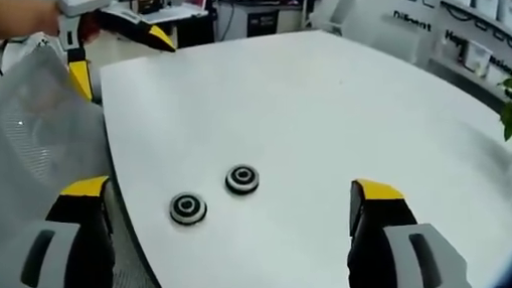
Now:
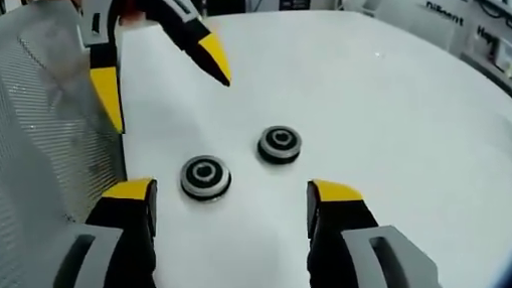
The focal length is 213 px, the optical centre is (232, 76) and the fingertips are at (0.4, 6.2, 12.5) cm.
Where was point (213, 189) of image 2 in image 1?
[194, 217]
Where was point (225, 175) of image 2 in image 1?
[202, 206]
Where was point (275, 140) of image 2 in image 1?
[237, 177]
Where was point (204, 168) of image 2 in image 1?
[186, 202]
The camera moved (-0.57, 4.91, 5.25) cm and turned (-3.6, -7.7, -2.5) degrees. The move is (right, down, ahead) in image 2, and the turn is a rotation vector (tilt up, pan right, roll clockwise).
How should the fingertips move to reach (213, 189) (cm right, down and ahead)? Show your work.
In image 1: (194, 217)
Lens distortion: too large to triangulate
Estimated depth ≈ 15.1 cm
Right of the camera ≈ -1.5 cm
Down from the camera ≈ 9.0 cm
From the fingertips = (right, down, depth) - fingertips = (-1.5, 9.0, 15.1) - (0.4, 6.2, 12.5) = (-1.9, 2.8, 2.6) cm
Between the fingers? no
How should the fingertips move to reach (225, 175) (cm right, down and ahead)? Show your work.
In image 1: (202, 206)
Lens distortion: too large to triangulate
Estimated depth ≈ 16.4 cm
Right of the camera ≈ -0.5 cm
Down from the camera ≈ 8.3 cm
From the fingertips = (right, down, depth) - fingertips = (-0.5, 8.3, 16.4) - (0.4, 6.2, 12.5) = (-0.9, 2.1, 3.9) cm
Between the fingers? no
